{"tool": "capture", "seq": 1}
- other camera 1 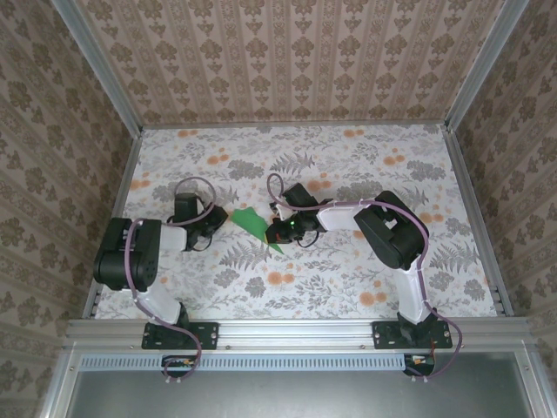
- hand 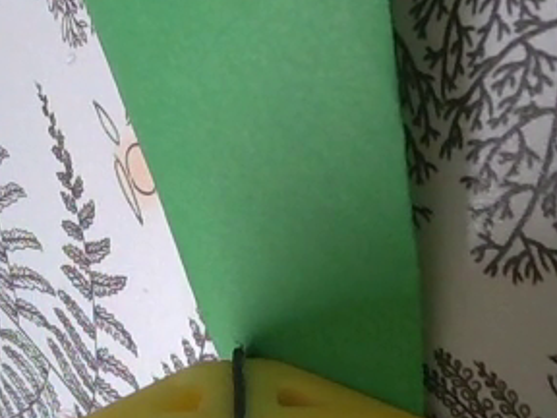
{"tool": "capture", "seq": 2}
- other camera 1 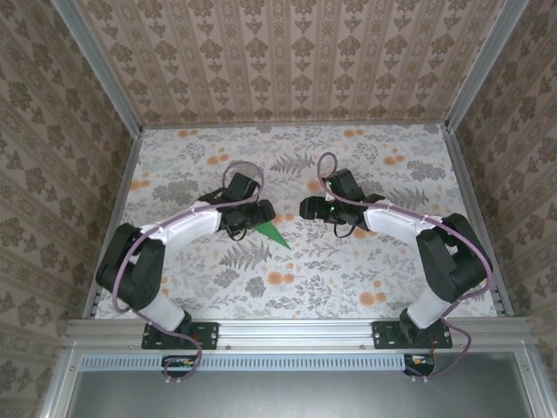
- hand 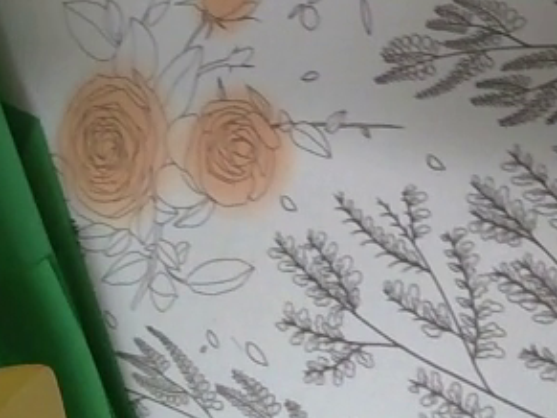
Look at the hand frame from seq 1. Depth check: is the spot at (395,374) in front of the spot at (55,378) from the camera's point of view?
Yes

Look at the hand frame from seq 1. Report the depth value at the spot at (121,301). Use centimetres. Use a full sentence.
The spot at (121,301) appears at a camera distance of 11.7 centimetres.

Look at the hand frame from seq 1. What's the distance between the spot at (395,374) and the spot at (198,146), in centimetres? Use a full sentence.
The estimated distance from the spot at (198,146) to the spot at (395,374) is 3.3 centimetres.

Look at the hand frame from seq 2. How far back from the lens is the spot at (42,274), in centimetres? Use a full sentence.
The image puts the spot at (42,274) at a depth of 21.1 centimetres.

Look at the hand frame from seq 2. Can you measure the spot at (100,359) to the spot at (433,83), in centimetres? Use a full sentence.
The Euclidean distance from the spot at (100,359) to the spot at (433,83) measures 12.0 centimetres.

